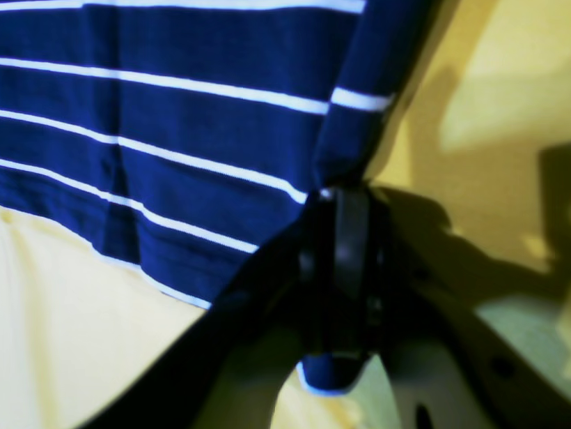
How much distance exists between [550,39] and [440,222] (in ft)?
0.17

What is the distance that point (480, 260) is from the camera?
10.2cm

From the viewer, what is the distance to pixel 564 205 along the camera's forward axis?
0.286 ft

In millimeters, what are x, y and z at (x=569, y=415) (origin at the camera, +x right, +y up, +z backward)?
(41, -29, -48)

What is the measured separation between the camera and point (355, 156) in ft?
0.36

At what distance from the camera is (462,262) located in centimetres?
10.6

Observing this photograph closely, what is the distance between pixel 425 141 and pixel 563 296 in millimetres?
57

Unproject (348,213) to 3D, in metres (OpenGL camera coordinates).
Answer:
(0.016, 0.000, -0.094)

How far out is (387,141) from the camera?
109 millimetres

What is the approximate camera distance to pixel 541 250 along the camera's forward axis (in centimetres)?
9.2

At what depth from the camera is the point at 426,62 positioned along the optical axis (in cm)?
10.0

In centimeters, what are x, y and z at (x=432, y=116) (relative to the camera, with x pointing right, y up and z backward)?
(4.1, 2.8, -10.2)

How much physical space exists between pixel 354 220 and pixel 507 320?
0.06m

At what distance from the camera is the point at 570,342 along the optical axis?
92mm

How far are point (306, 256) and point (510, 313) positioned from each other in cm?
6.3

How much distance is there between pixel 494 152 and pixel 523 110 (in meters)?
0.01

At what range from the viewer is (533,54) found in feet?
0.28

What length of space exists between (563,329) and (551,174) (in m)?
0.04
